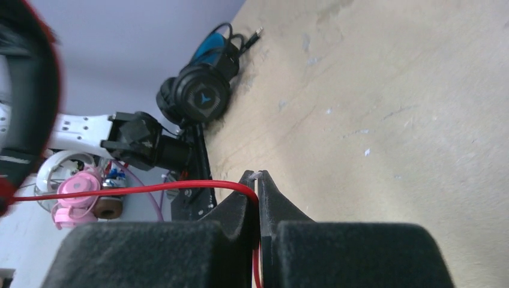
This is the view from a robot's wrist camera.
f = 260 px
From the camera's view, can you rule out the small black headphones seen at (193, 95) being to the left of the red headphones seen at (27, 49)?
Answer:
Yes
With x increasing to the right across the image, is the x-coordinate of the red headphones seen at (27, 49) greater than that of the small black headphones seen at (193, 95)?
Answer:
No
